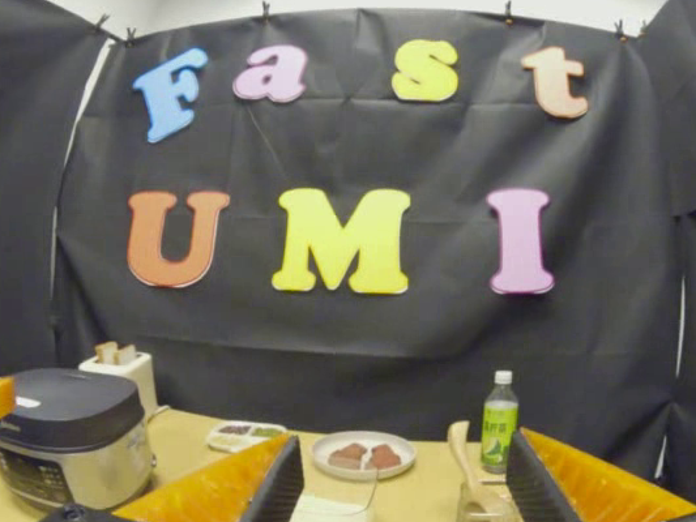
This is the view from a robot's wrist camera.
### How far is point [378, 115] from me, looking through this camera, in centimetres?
Its depth is about 105.4 centimetres.

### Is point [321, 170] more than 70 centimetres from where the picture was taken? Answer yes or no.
yes

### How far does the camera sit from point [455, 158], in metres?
I'd say 1.024 metres.

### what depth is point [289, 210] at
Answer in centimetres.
106.7 centimetres from the camera.

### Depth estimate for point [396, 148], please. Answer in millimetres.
Around 1050 millimetres.

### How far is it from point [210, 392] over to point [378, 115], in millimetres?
My estimate is 934 millimetres.

